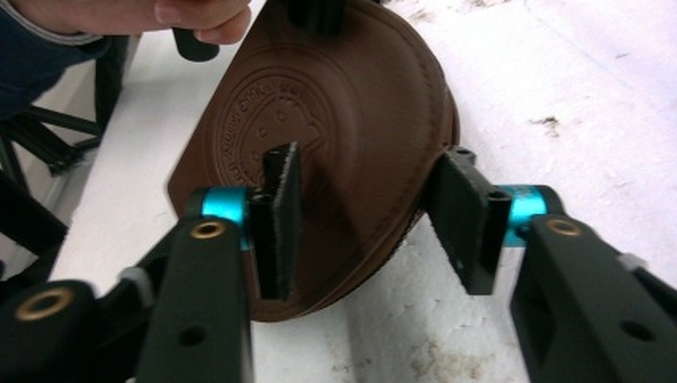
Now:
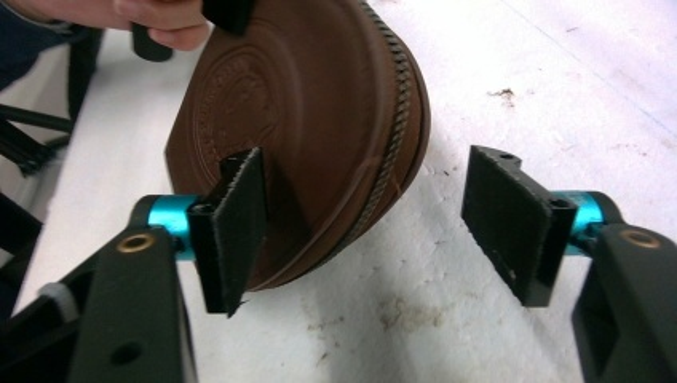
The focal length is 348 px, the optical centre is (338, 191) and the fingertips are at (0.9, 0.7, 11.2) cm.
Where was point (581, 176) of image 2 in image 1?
[639, 217]
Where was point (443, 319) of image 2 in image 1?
[482, 372]
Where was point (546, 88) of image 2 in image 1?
[595, 118]
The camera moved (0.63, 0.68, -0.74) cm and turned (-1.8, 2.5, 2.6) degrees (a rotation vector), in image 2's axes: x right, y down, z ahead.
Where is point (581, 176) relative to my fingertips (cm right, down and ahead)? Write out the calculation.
In image 1: (639, 217)
Lens distortion: small
Corrected for the turn = (639, 217) rotated by (1.8, -2.5, -2.6) degrees = (614, 192)
Disparity in x = 614 − 581 = 33 px
Pixels from centre = 614 − 338 = 276 px
Depth = (focal length × move right − pixels from centre × move ahead) ÷ disparity = (348 × 0.63 − 276 × (-0.74)) ÷ 33 = (219.24 − (-204.24)) ÷ 33 = 423.48 ÷ 33 = 12.8 cm
Right of the camera ≈ 9.1 cm
Down from the camera ≈ -0.5 cm
Offset = (right, down, depth) − fingertips = (9.1, -0.5, 12.8) − (0.9, 0.7, 11.2) = (8.2, -1.2, 1.6) cm
Between the fingers? no
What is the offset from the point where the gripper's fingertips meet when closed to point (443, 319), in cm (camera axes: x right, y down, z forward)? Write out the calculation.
In image 1: (482, 372)
Lens distortion: small
Corrected for the turn = (482, 372) rotated by (1.8, -2.5, -2.6) degrees = (470, 349)
Disparity in y = 349 − 319 = 30 px
Pixels from centre = 349 − 191 = 158 px
Depth = (focal length × move down − pixels from centre × move ahead) ÷ disparity = (348 × 0.68 − 158 × (-0.74)) ÷ 30 = (236.64 − (-116.92)) ÷ 30 = 353.56 ÷ 30 = 11.8 cm
Right of the camera = (x − centre x) × depth ÷ focal length = (443 − 338) × 11.8 ÷ 348 = 3.6 cm
Down from the camera = (y − centre y) × depth ÷ focal length = (319 − 191) × 11.8 ÷ 348 = 4.3 cm
Offset = (right, down, depth) − fingertips = (3.6, 4.3, 11.8) − (0.9, 0.7, 11.2) = (2.7, 3.6, 0.6) cm
Between the fingers? no
